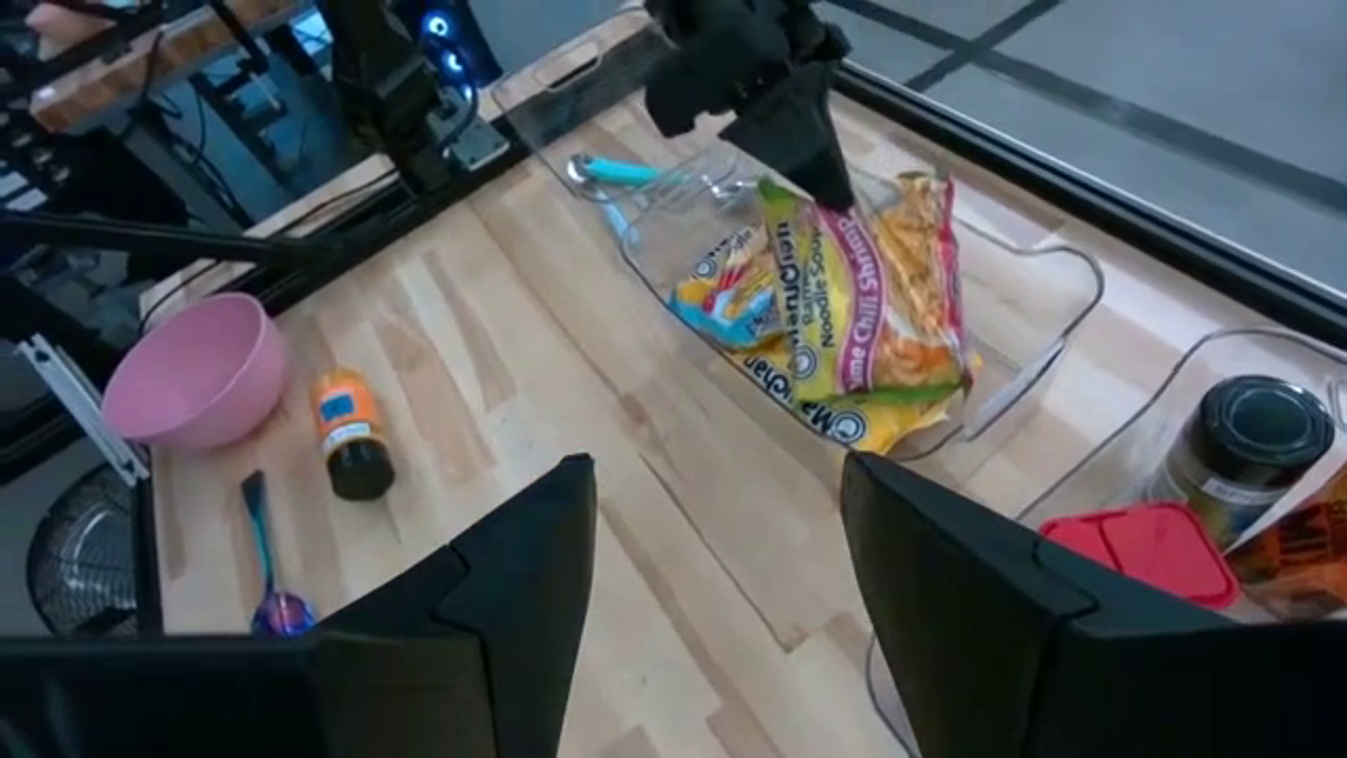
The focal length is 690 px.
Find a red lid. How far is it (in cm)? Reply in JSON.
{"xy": [1148, 540], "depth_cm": 28.9}
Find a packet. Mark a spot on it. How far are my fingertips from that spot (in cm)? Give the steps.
Where the fingertips would meet: pixel (736, 491), depth ≈ 10.9 cm
Packet: pixel (872, 312), depth ≈ 38.9 cm
Ahead = object depth - fingertip depth = 38.9 - 10.9 = 28.0 cm
Right of the fingertips ≈ 10.4 cm
Down from the fingertips ≈ -5.4 cm
Straight-line distance = √(ahead² + right² + down²) = √(28.0² + 10.4² + (-5.4)²) = 30.4 cm
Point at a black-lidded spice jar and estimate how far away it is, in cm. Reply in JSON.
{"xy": [1255, 434], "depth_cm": 28.0}
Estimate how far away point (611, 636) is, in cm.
41.5
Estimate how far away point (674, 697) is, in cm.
38.5
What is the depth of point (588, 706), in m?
0.39
